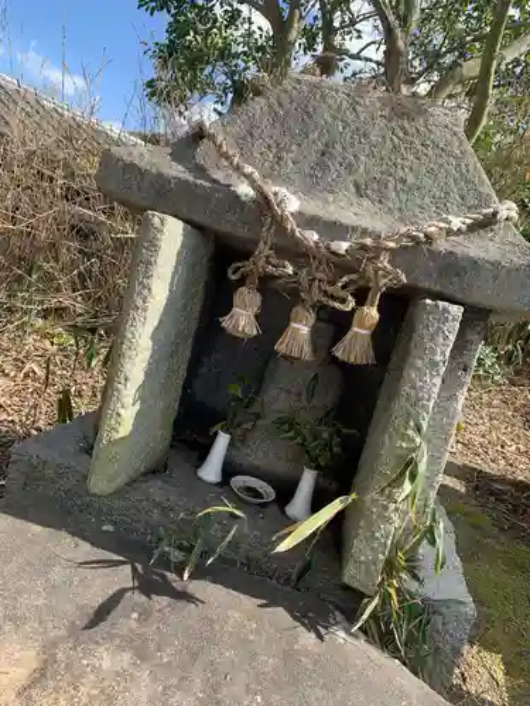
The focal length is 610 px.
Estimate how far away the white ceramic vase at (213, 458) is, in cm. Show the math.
Opposite edges: (219, 430), (207, 483)
Actual size ~ 16.8 cm
Size in the image = sqrt((219 - 207)**2 + (483 - 430)**2) = 54 px
Distance = focal length * actual size / size in the image = 610 * 16.8 / 54 = 189.8 cm
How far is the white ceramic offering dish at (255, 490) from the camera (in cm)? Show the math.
Opposite edges: (230, 479), (273, 500)
Actual size ~ 14.8 cm
Size in the image = sqrt((273 - 230)**2 + (500 - 479)**2) = 48 px
Distance = focal length * actual size / size in the image = 610 * 14.8 / 48 = 188.1 cm
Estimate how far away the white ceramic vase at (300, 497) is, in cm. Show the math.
Opposite edges: (317, 470), (293, 521)
Actual size ~ 16.6 cm
Size in the image = sqrt((317 - 293)**2 + (521 - 470)**2) = 56 px
Distance = focal length * actual size / size in the image = 610 * 16.6 / 56 = 180.8 cm
